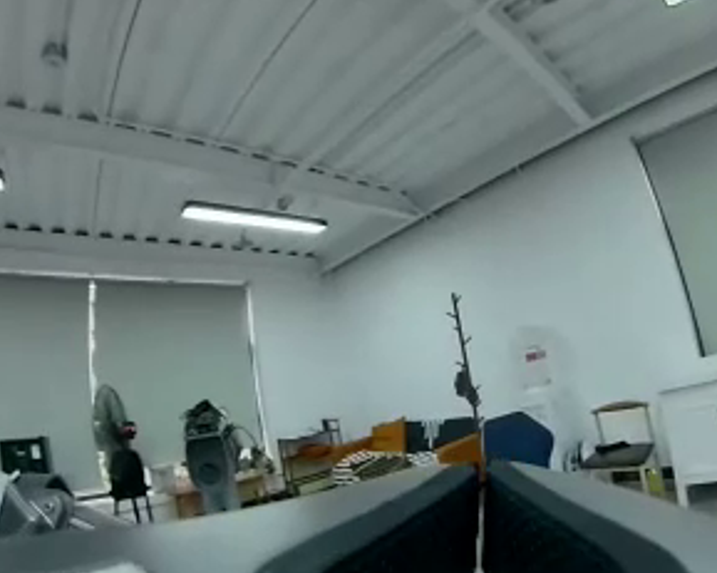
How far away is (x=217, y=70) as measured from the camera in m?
2.041

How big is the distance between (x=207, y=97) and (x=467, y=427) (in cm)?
338.1

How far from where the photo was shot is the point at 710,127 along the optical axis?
1807 mm

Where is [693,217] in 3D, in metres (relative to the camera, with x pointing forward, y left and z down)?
(1.941, -2.330, -0.511)

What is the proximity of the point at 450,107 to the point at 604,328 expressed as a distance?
2047 millimetres

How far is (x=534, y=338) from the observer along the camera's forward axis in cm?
280.0

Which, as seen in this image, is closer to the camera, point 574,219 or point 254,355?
point 574,219

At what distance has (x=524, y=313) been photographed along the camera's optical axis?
2.997 meters

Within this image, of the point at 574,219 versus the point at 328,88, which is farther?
the point at 574,219

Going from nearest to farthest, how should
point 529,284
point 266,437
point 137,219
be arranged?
point 529,284
point 137,219
point 266,437

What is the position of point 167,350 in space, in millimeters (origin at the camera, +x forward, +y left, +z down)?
(4308, 2189, 717)

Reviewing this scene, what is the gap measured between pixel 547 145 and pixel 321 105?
1741 mm

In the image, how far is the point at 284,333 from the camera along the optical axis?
489.4 centimetres

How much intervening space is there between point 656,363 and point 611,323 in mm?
457

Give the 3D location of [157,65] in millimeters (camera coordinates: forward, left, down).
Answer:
(1939, 1189, -1194)

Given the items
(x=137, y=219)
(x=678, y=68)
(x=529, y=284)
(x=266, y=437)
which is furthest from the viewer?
(x=266, y=437)

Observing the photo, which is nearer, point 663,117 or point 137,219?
point 663,117

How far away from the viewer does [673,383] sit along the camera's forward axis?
1.587 m

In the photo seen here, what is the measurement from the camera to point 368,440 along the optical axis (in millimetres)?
4234

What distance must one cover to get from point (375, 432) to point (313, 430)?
0.927 m

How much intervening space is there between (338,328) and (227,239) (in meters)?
1.817

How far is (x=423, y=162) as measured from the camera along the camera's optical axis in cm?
319.9

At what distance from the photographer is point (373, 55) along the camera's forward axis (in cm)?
202.4
